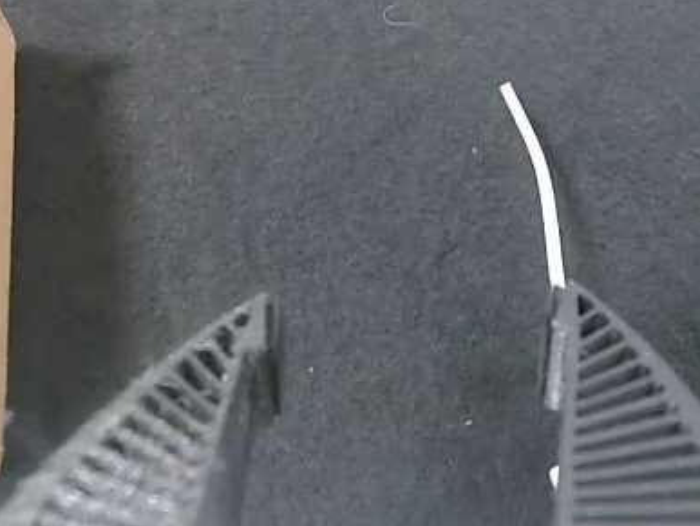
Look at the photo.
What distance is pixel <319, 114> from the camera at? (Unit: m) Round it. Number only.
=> 0.25
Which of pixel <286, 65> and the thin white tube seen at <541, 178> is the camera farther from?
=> pixel <286, 65>
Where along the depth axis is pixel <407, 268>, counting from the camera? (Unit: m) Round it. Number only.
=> 0.21
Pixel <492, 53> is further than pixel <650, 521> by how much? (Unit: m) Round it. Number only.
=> 0.16
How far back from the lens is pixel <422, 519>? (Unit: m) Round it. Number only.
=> 0.18
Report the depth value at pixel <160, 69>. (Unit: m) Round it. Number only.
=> 0.26
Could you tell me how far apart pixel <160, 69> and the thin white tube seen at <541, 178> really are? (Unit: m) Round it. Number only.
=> 0.13
